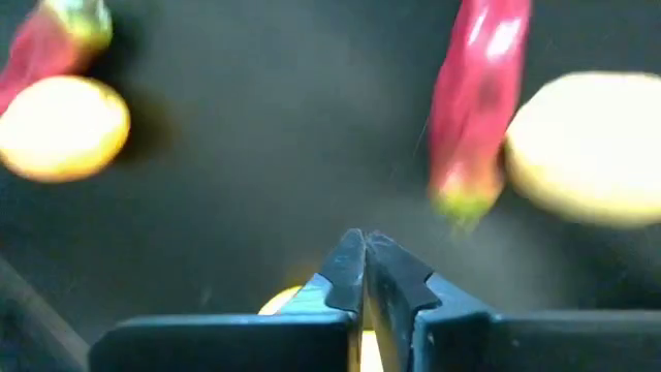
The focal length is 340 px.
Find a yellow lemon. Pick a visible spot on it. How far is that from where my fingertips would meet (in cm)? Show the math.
Where the fingertips would meet: pixel (368, 244), depth ≈ 10.9 cm
Yellow lemon: pixel (65, 122), depth ≈ 20.3 cm
Forward = object depth − fingertip depth = 20.3 − 10.9 = 9.4 cm
Right of the fingertips ≈ -17.6 cm
Down from the fingertips ≈ -5.8 cm
Distance = √(forward² + right² + down²) = √(9.4² + (-17.6)² + (-5.8)²) = 20.8 cm
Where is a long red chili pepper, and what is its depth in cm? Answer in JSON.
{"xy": [478, 82], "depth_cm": 15.6}
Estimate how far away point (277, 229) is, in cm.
23.1
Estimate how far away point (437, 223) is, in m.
0.21
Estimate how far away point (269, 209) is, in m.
0.23
